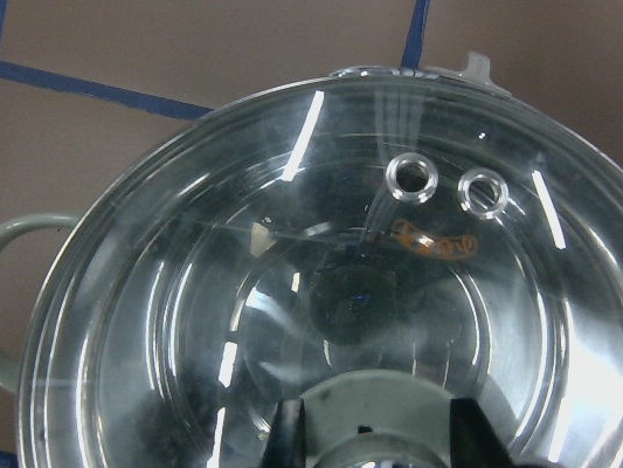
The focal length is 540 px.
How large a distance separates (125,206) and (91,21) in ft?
0.597

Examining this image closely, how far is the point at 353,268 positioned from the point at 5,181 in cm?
22.5

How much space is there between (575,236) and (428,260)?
0.067 meters

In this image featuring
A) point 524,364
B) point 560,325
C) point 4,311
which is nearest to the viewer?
point 560,325

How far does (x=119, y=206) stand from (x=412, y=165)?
0.109 metres

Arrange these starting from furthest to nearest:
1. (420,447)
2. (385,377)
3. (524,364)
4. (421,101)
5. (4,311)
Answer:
(4,311)
(524,364)
(421,101)
(385,377)
(420,447)

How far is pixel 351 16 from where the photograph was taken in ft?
1.013

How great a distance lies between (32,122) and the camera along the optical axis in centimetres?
33.1

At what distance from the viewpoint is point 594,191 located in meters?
0.186

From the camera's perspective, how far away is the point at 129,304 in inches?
8.52

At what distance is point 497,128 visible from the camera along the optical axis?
190mm

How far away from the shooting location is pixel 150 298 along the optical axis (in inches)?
8.75

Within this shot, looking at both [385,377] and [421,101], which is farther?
[421,101]

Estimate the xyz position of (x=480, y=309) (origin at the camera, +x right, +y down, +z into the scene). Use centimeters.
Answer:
(7.9, 3.5, 25.1)

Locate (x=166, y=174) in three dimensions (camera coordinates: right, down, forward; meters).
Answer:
(-0.052, -0.021, 0.198)

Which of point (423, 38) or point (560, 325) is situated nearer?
point (560, 325)

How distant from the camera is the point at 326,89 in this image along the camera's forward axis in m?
0.192

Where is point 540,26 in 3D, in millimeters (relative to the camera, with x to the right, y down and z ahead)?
(128, -116, 298)

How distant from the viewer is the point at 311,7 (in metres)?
0.311

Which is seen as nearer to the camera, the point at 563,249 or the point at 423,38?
the point at 563,249

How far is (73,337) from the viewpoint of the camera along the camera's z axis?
0.664 ft

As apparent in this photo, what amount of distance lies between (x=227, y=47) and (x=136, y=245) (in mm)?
157

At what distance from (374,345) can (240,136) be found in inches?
4.96
